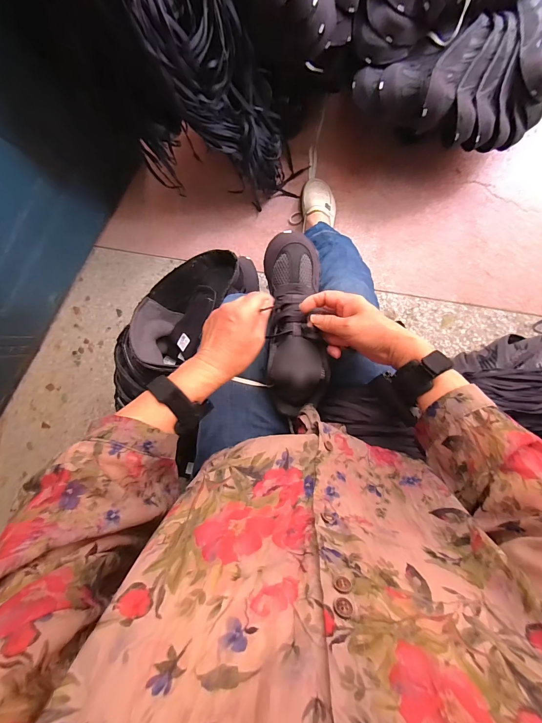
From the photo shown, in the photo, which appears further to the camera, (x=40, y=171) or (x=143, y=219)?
(x=143, y=219)

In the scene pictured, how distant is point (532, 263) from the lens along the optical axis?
0.803 meters

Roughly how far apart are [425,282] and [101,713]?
0.917m

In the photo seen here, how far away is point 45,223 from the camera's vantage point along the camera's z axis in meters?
0.751

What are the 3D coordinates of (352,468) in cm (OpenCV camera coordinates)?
(8.4, 11.1, 32.8)

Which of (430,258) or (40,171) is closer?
(40,171)

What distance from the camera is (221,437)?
0.446 metres

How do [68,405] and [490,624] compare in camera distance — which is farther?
[68,405]

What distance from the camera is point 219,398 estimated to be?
446 millimetres

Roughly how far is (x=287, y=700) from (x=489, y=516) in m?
0.212

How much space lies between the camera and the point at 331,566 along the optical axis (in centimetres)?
21.4

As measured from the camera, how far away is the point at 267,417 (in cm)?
46.0

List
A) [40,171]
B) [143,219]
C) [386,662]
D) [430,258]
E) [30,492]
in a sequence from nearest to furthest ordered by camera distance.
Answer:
[386,662] → [30,492] → [40,171] → [430,258] → [143,219]

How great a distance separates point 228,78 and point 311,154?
34.7 cm

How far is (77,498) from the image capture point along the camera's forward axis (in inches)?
9.82

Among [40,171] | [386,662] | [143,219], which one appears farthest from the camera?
[143,219]

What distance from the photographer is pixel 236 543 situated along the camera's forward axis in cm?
23.4

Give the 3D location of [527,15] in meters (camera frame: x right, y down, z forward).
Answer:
(0.466, -0.627, 0.574)

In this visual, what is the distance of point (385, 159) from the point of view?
2.638 ft

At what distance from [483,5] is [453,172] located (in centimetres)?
28.9

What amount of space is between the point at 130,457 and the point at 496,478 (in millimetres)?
315

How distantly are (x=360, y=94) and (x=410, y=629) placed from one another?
0.826m

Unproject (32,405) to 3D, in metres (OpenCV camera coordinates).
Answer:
(-0.738, 0.135, 0.978)
